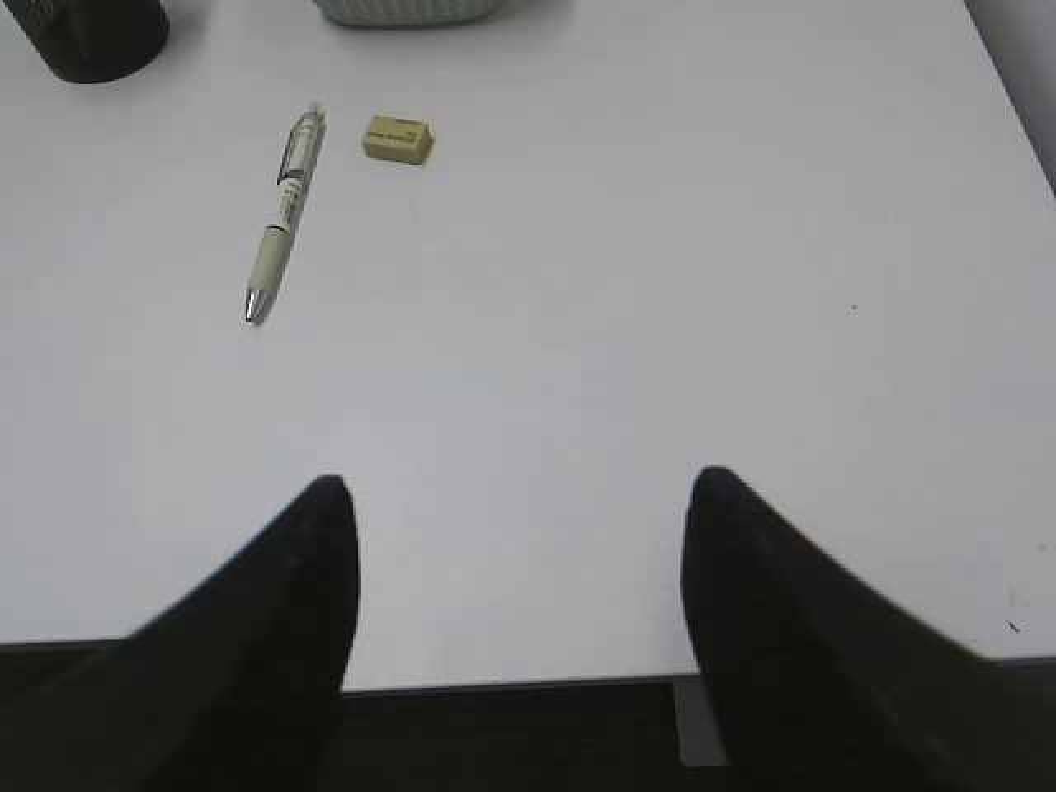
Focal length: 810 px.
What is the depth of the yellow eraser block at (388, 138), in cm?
43.6
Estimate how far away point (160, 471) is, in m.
0.356
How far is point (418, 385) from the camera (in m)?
0.368
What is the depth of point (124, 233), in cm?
42.6
